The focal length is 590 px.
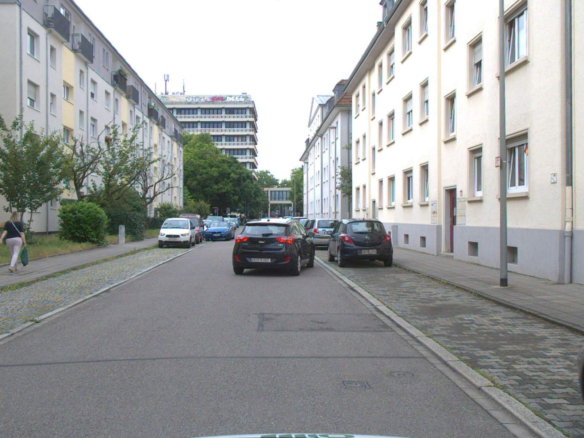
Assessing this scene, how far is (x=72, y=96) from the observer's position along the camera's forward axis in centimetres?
3966

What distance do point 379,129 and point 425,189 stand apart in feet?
33.6

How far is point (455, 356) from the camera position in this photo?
6.48 meters

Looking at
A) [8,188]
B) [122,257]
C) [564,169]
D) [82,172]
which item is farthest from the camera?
[82,172]

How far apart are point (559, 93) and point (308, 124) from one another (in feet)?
221

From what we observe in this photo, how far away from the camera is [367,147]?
36.7 meters

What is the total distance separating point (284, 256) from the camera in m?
14.8

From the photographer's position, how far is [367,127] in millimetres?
36778

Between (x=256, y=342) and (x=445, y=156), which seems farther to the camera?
(x=445, y=156)

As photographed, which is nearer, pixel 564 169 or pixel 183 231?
pixel 564 169

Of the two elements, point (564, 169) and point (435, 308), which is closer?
point (435, 308)

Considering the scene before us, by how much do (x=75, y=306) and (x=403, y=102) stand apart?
19.3 meters

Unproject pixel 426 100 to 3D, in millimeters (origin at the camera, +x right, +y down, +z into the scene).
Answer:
(5316, -4477, 23516)

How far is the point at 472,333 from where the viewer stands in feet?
25.8

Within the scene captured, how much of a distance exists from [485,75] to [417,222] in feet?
27.0

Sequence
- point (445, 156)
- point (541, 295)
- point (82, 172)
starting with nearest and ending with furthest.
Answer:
point (541, 295) → point (445, 156) → point (82, 172)

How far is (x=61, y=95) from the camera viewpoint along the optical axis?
3720cm

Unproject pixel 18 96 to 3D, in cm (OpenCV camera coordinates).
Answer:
(-1439, -613, 3057)

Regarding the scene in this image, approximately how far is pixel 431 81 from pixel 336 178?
993 inches

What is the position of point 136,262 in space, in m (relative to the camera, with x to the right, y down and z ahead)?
(-5.52, 1.46, 20.75)

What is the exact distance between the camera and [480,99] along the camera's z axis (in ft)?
56.5

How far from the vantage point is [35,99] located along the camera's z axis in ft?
110

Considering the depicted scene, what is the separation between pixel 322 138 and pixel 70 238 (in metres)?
39.9
